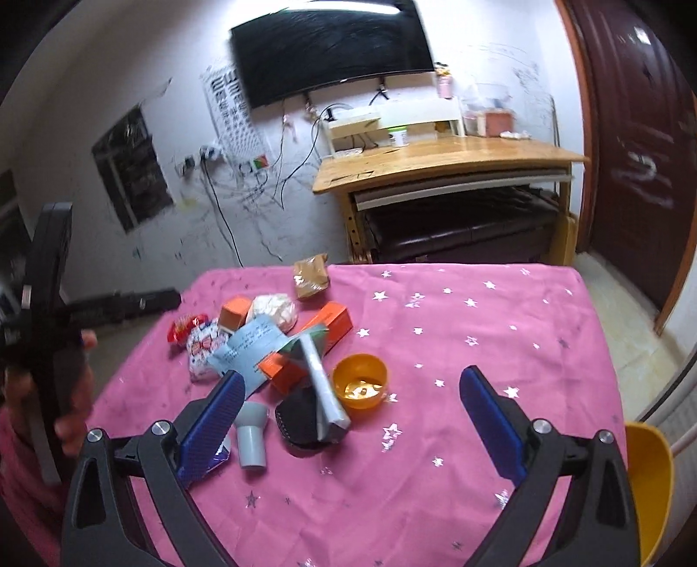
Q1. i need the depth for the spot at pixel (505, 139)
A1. The camera is 989 millimeters from the spot at pixel (505, 139).

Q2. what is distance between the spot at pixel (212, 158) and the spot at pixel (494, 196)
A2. Around 1456 millimeters.

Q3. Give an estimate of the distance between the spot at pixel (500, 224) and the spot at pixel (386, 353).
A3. My estimate is 930 millimeters.

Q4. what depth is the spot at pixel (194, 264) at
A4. I'd say 1626 millimeters.

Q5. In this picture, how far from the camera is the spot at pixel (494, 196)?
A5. Around 1043 millimeters.

